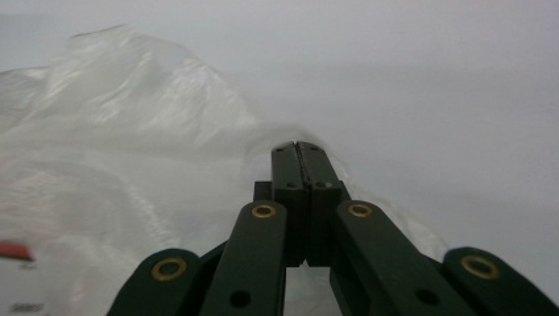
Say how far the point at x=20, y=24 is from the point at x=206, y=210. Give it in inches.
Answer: 8.9 in.
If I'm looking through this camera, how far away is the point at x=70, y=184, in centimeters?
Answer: 16.4 cm.
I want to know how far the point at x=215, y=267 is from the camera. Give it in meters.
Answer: 0.067 m.
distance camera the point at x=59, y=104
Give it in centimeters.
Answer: 17.7 cm.
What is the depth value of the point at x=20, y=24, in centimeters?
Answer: 22.2 cm.
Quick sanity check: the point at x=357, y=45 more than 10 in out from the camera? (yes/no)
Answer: No.
